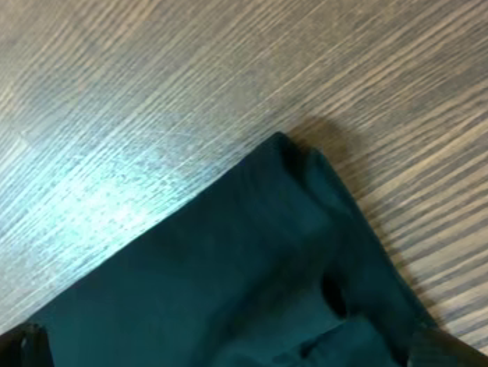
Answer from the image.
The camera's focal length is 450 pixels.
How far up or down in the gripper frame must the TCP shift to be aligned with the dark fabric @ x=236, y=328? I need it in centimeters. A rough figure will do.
down by 8 cm
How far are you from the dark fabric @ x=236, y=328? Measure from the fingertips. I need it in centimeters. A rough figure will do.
12 cm
